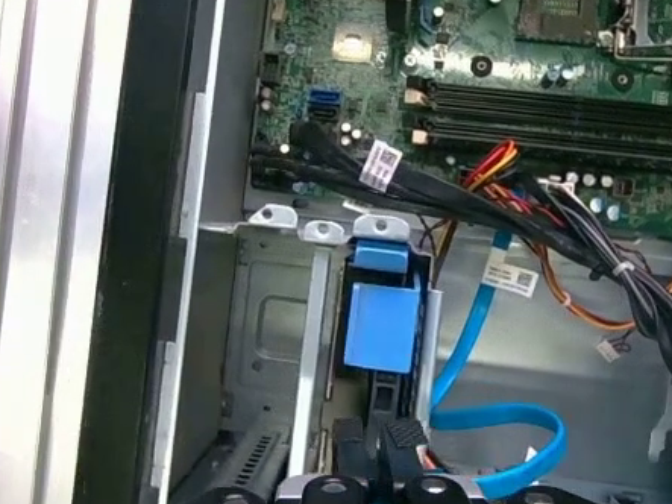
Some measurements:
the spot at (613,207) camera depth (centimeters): 31.1
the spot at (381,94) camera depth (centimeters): 32.4
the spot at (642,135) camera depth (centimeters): 30.8
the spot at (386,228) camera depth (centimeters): 18.7
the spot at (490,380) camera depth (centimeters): 34.3
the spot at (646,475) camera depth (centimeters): 33.8
